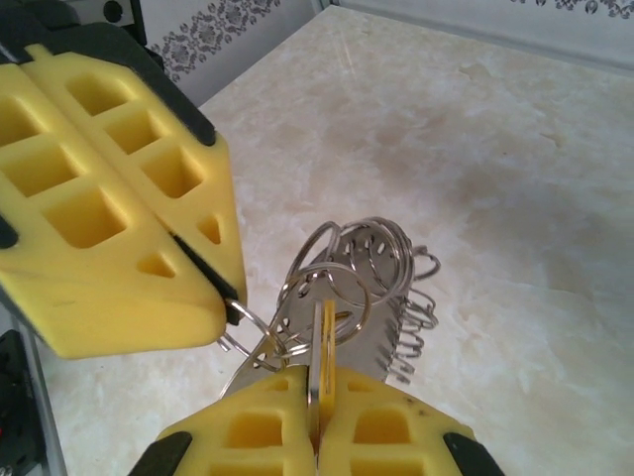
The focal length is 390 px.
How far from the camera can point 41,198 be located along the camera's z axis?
6.6cm

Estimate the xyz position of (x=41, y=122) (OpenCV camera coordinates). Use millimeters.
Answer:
(-52, -22, 72)

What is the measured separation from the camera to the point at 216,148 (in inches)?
3.46

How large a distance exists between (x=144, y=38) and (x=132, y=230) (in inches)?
3.58

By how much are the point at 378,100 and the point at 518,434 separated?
16.62 inches

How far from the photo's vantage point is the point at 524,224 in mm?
366

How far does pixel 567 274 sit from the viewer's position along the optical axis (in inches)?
12.93

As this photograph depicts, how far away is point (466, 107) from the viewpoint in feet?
1.552

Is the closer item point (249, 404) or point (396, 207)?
point (249, 404)

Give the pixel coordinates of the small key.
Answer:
[323, 336]

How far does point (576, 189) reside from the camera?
1.207 ft

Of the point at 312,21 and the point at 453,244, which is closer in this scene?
the point at 453,244

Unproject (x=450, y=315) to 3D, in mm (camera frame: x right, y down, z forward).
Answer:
(117, 65, 342)

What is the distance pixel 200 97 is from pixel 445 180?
19.57 inches

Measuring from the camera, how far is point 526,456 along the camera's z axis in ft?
0.887

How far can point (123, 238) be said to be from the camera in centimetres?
7.0

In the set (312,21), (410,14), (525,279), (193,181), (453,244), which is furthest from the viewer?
(312,21)

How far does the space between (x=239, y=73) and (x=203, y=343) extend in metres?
0.759
